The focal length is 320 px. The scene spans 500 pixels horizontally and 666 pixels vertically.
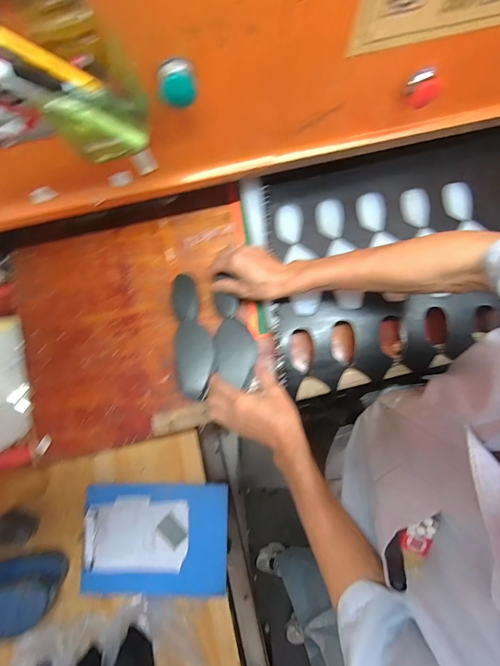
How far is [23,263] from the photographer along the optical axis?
61.0cm

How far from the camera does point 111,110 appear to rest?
12.48 inches

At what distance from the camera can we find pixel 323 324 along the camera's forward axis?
1.764ft

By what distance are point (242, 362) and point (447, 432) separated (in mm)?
318

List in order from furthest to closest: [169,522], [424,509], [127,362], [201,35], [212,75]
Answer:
1. [169,522]
2. [127,362]
3. [212,75]
4. [201,35]
5. [424,509]

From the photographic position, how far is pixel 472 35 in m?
0.39

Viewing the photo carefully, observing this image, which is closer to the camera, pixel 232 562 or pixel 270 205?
pixel 270 205

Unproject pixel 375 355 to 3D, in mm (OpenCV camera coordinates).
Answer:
(209, 38, 532)

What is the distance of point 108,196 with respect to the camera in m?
0.49

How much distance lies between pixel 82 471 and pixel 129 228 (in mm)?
561

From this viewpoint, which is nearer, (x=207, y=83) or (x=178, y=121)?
(x=207, y=83)

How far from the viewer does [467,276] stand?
1.250 ft

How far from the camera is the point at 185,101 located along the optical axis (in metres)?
0.36

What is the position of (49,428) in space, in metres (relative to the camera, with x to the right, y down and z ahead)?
(-0.346, 0.166, 0.554)

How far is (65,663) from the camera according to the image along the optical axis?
2.043 ft

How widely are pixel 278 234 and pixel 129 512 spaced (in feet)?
2.25

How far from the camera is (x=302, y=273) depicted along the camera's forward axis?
18.39 inches

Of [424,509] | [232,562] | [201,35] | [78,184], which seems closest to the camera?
[424,509]

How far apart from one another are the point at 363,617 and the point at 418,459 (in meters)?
0.17

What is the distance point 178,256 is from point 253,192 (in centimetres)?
18.2

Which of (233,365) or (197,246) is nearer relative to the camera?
(233,365)

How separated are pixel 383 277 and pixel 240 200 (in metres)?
0.33

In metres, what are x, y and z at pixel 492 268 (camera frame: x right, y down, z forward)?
(0.260, -0.069, 0.344)
